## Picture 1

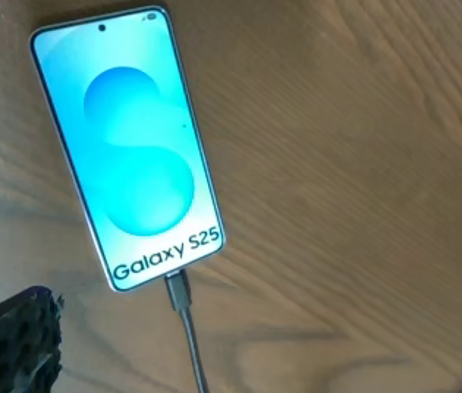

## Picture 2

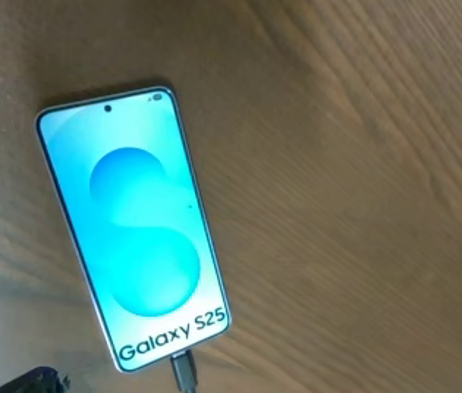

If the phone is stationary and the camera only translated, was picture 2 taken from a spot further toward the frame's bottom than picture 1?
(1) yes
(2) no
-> 2
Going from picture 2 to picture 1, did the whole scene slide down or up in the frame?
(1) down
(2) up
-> 2
